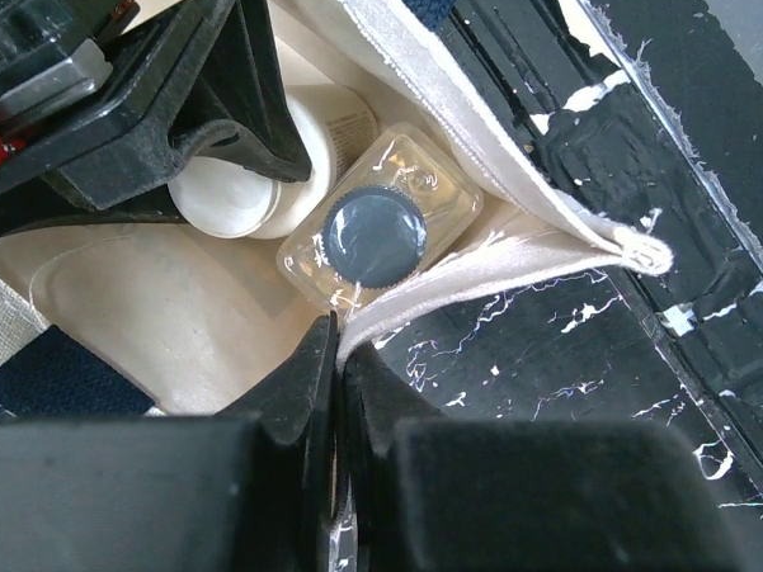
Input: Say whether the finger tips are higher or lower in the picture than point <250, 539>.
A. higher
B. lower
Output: A
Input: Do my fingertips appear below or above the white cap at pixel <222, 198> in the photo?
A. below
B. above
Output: A
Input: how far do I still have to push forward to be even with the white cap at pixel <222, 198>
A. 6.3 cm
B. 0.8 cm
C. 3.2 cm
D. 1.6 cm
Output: A
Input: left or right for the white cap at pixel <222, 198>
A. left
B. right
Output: A
